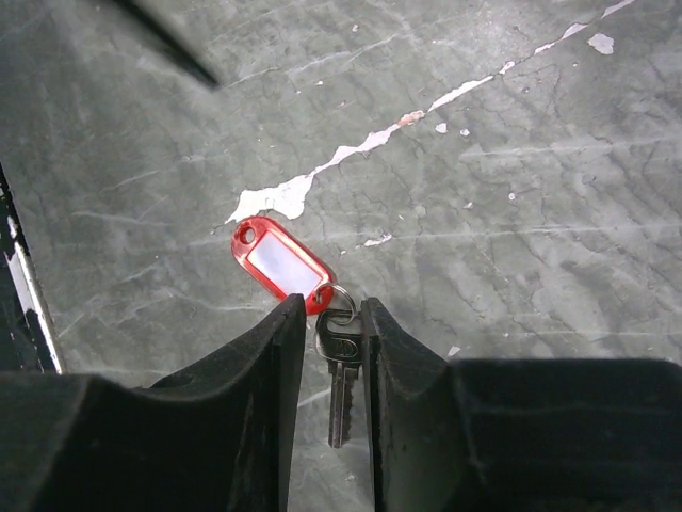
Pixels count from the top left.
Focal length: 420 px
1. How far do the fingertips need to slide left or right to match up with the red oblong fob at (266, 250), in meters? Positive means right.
-0.029
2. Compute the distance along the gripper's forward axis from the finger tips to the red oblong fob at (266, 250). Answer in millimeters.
24
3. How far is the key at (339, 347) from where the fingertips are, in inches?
0.8
